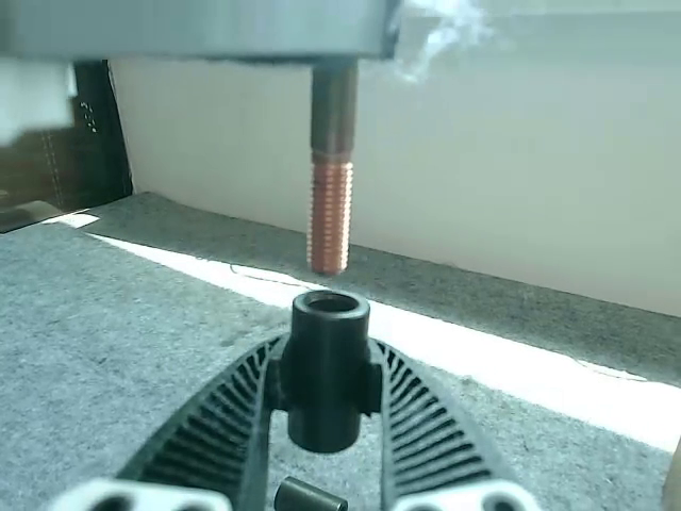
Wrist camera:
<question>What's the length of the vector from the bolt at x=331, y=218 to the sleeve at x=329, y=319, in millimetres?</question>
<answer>Close to 24 millimetres.</answer>
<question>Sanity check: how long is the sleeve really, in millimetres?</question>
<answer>About 40 millimetres.</answer>
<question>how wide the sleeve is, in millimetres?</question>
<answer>About 21 millimetres.</answer>
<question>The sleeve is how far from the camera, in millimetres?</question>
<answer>112 millimetres or so.</answer>
